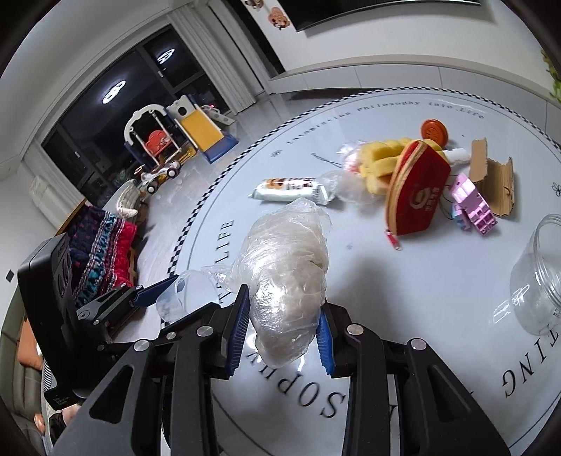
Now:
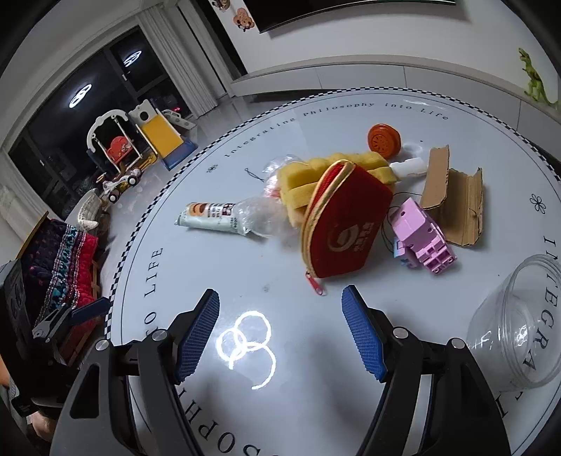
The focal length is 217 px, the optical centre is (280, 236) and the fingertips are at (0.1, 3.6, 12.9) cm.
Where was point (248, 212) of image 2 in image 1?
[336, 180]
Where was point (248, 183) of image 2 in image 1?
[317, 165]
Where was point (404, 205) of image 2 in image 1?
[458, 177]
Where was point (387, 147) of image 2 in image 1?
[438, 139]
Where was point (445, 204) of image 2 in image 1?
[486, 184]
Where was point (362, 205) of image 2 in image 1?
[432, 173]
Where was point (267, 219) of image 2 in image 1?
[350, 188]
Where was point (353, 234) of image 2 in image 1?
[426, 195]
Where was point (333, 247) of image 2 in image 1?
[413, 204]
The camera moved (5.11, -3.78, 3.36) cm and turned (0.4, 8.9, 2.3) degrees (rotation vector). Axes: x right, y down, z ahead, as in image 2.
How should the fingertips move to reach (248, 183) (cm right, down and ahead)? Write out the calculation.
Match in image 1: (317, 165)
Lens distortion: too large to triangulate
Depth by eye ≈ 31.3 cm
Right of the camera ≈ -4.8 cm
Down from the camera ≈ -7.9 cm
From the fingertips = (right, down, depth) - fingertips = (-4.8, -7.9, 31.3) - (0.1, 3.6, 12.9) = (-4.9, -11.5, 18.4) cm
Between the fingers? no
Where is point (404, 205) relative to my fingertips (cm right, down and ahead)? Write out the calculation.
Match in image 1: (458, 177)
Lens distortion: too large to triangulate
Depth by eye ≈ 13.7 cm
Right of the camera ≈ 8.9 cm
Down from the camera ≈ -2.3 cm
From the fingertips = (right, down, depth) - fingertips = (8.9, -2.3, 13.7) - (0.1, 3.6, 12.9) = (8.8, -5.9, 0.8) cm
Between the fingers? no
